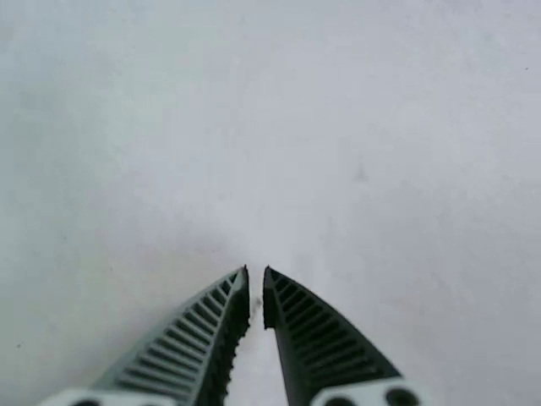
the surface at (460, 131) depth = 200 millimetres.
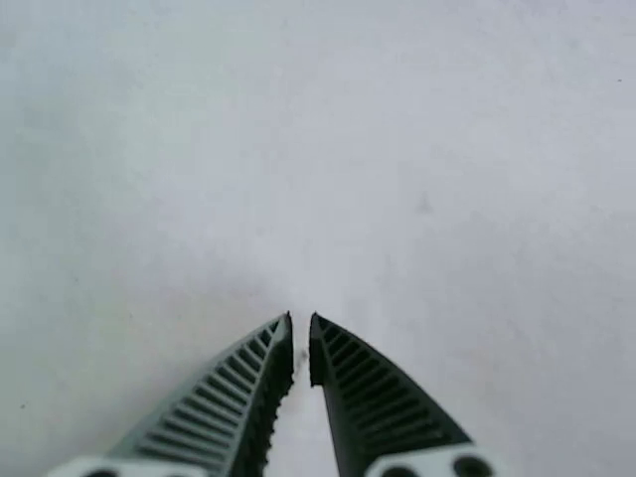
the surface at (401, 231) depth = 184 millimetres.
